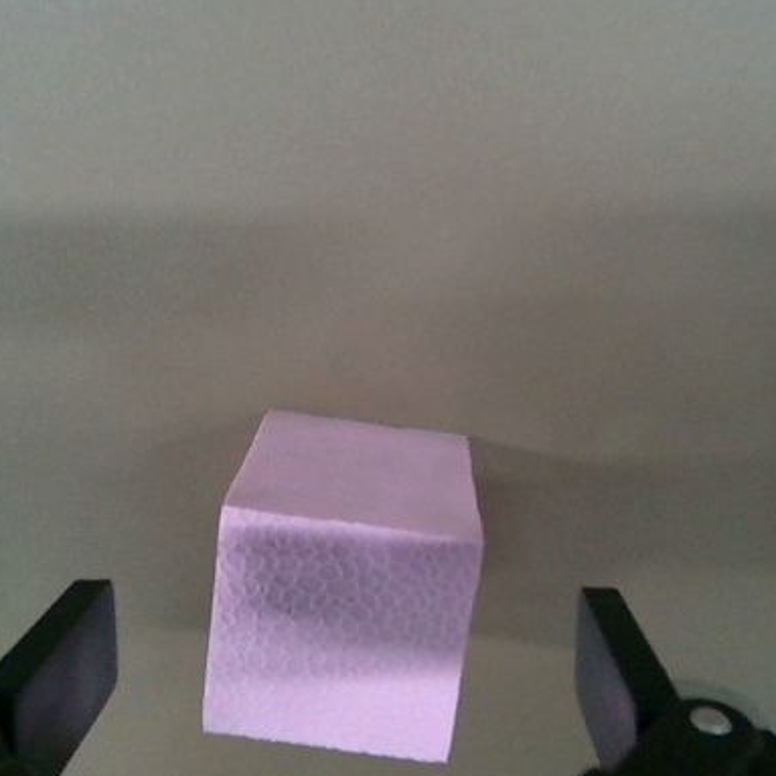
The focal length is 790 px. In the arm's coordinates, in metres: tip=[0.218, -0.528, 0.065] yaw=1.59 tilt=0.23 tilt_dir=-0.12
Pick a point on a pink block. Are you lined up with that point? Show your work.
Pink block: pixel (349, 586)
Going straight down, the gripper lands at: (349, 617)
Offset right in the image ≈ 0.000 m
Offset up in the image ≈ 0.007 m
Image right, in the arm's axes = (cos(yaw), sin(yaw)) = (cos(1.59), sin(1.59)) = (-0.019, 1.000)
Image up, in the arm's axes = (-sin(yaw), cos(yaw)) = (-1.000, -0.019)
Move = offset right * image right + offset up * image up = 0.000 * (-0.019, 1.000) + 0.007 * (-1.000, -0.019) = (-0.007, 0.000) m
New position = tip + move = (0.218, -0.528) + (-0.007, 0.000) = (0.211, -0.528) m
Length of the move = sqrt((-0.007)^2 + 0.000^2) = 0.007 m
Lined up (within 0.02 m)? 0.007 < 0.02, so yes
